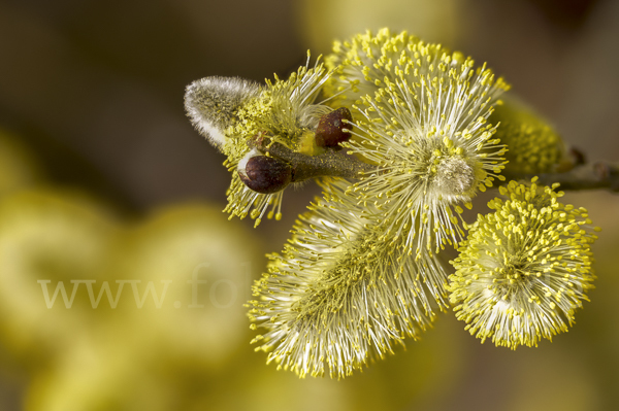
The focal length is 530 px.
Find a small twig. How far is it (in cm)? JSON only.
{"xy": [314, 162], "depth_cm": 6.2}
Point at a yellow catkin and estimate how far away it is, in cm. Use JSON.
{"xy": [523, 267], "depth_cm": 5.9}
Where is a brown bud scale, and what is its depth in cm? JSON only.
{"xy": [266, 174], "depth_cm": 5.8}
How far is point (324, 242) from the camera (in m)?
0.067
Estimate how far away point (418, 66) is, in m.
0.065
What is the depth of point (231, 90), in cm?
6.1
